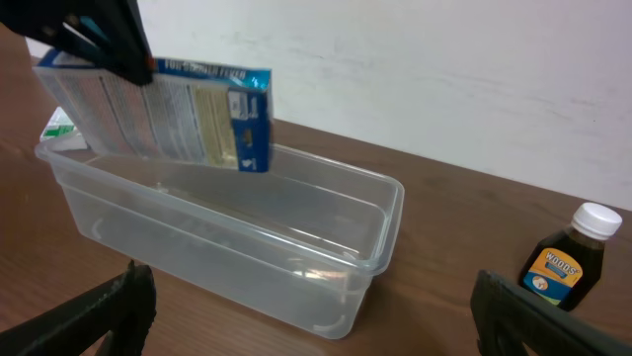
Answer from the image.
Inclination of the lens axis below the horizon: 31°
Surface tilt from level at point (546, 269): 90°
